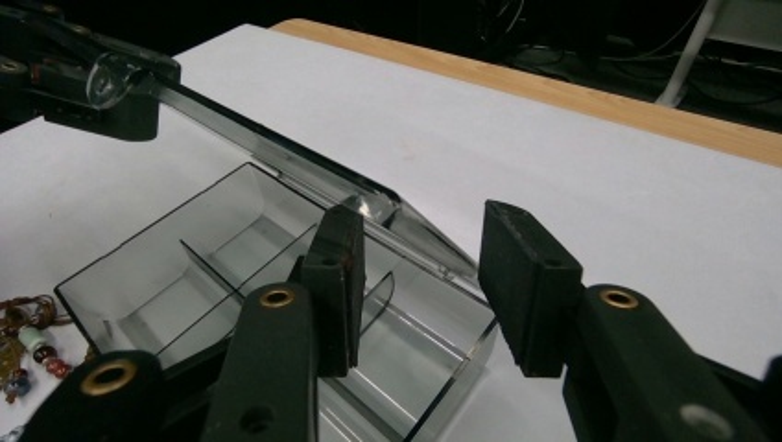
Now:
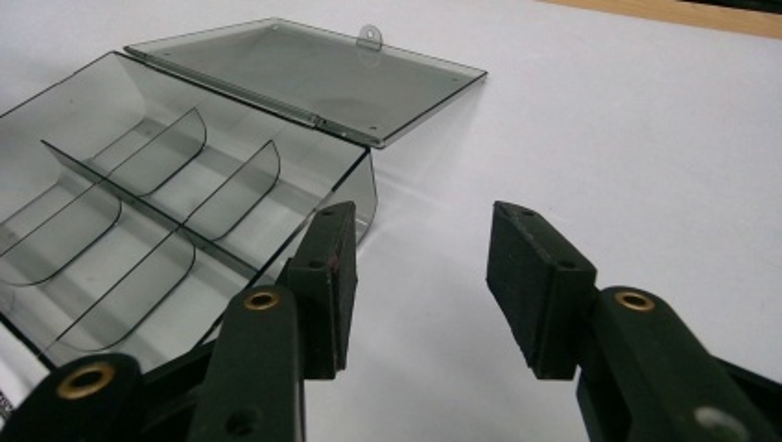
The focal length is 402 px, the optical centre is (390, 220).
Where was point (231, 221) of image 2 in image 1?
hidden
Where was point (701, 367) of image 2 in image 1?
on the gripper
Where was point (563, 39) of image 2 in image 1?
[667, 175]
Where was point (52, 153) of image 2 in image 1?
[185, 250]
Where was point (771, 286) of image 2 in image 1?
out of view
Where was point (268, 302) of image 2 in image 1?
on the gripper
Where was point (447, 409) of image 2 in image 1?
out of view
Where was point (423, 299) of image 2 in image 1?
out of view
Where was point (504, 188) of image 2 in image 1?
hidden
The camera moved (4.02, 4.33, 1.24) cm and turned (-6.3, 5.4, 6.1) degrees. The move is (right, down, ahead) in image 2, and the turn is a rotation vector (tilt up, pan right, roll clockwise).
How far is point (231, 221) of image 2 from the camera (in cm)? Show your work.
Same point in image 1: hidden, so can't triangulate
Estimated depth ≈ 19.5 cm
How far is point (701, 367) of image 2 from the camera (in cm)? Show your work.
Same point in image 1: it moves with the camera, so can't triangulate
Estimated depth ≈ 5.2 cm
